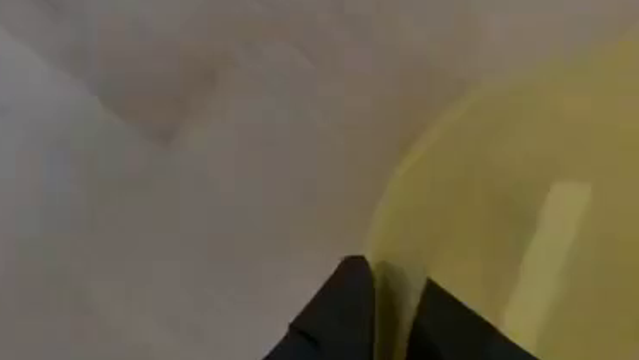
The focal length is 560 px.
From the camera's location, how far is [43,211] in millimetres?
124

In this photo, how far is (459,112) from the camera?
132 millimetres

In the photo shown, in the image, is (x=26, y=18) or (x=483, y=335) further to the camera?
(x=26, y=18)

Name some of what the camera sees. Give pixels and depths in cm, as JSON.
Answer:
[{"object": "yellow bowl", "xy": [626, 220], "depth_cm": 14.2}]

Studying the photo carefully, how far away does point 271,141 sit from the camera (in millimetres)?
127

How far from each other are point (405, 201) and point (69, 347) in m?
0.087

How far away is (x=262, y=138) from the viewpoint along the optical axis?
127 mm

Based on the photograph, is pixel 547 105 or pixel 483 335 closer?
pixel 483 335

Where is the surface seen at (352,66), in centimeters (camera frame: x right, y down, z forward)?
(0.7, -2.6, 12.7)

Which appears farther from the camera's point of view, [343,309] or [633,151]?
[633,151]

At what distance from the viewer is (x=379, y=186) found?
0.133 m

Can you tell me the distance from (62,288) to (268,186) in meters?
0.053

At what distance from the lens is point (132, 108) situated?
0.122 m

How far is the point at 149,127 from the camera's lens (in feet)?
0.404

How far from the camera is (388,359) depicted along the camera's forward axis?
9.5cm

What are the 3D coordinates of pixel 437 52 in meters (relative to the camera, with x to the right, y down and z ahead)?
(0.027, -0.029, 0.129)

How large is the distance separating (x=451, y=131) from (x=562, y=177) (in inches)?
1.21
